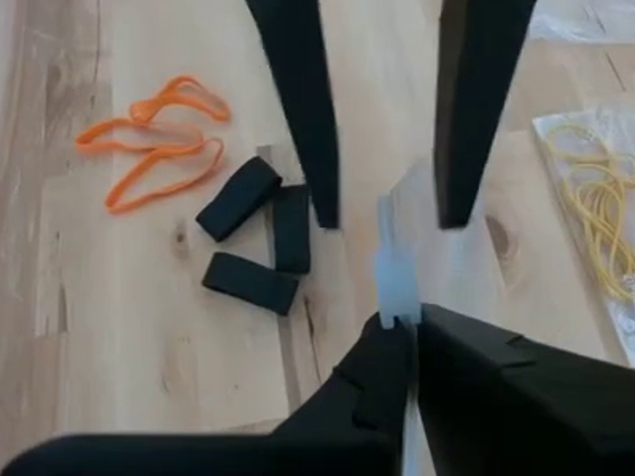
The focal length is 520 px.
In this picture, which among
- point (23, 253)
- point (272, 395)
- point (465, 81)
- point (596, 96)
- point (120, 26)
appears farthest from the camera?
point (120, 26)

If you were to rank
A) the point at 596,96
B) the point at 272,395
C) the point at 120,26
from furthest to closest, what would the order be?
the point at 120,26, the point at 596,96, the point at 272,395

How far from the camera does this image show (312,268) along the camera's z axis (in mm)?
300

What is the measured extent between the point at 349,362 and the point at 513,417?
2.7 centimetres

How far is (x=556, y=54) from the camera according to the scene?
34.8 centimetres

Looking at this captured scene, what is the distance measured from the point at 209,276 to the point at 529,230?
18.9 centimetres

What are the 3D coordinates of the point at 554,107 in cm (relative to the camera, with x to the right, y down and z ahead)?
(15.8, -8.7, 33.2)

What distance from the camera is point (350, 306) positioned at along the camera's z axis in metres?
0.290

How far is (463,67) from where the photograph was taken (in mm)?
91

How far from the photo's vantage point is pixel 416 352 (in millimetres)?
82

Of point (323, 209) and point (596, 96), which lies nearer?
point (323, 209)

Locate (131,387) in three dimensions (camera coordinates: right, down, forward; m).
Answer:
(-0.098, 0.079, 0.281)

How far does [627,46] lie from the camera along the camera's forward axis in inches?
13.68

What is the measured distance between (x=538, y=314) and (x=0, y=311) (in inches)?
11.89

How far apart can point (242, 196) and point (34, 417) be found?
159 mm

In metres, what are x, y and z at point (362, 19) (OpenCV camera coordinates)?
(0.032, -0.156, 0.367)

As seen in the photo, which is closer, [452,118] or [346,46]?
[452,118]

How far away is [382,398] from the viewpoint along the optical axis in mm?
67

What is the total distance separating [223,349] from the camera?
285mm

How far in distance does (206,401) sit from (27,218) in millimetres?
158

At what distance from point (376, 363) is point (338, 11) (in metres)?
0.346

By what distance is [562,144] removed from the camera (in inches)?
12.66

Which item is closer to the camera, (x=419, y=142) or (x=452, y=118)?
(x=452, y=118)
